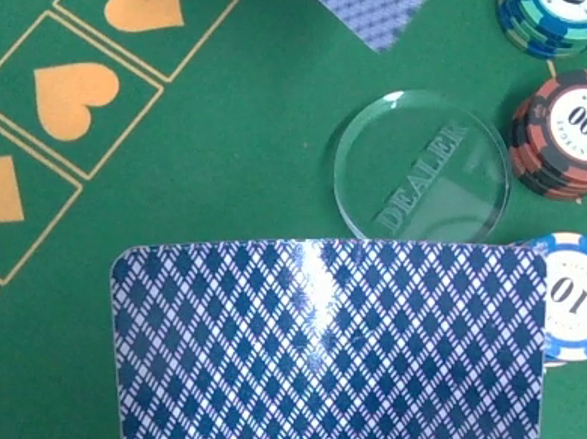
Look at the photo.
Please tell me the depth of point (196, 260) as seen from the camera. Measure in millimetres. 75 mm.
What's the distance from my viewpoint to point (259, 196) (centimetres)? 20.8 cm.
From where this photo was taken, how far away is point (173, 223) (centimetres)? 20.7 cm.
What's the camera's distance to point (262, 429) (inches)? 3.0 in.
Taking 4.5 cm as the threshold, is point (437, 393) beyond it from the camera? Yes.
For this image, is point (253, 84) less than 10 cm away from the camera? No.
